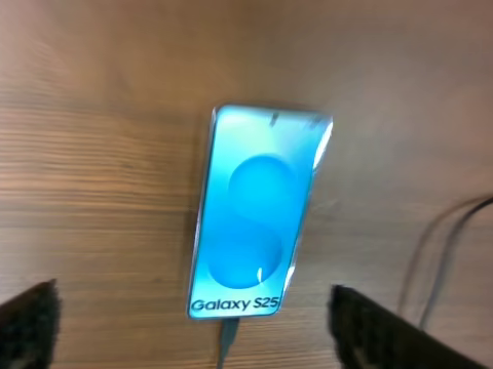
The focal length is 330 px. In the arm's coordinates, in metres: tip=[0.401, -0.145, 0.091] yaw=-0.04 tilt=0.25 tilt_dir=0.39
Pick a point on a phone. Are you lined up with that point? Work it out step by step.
Phone: at (268, 141)
Spot straight below the gripper: (157, 183)
Gap right in the image ~ 0.060 m
Gap up in the image ~ 0.024 m
Image right, in the arm's axes = (cos(yaw), sin(yaw)) = (cos(-0.04), sin(-0.04)) = (0.999, -0.040)
Image up, in the arm's axes = (-sin(yaw), cos(yaw)) = (0.040, 0.999)
Move = gap right * image right + gap up * image up = 0.060 * (0.999, -0.040) + 0.024 * (0.040, 0.999) = (0.061, 0.022) m
Goal = tip + move = (0.401, -0.145) + (0.061, 0.022) = (0.462, -0.123) m
Length of the move = sqrt(0.061**2 + 0.022**2) = 0.065 m
Lined up (within 0.02 m)? 0.065 >= 0.02, so no
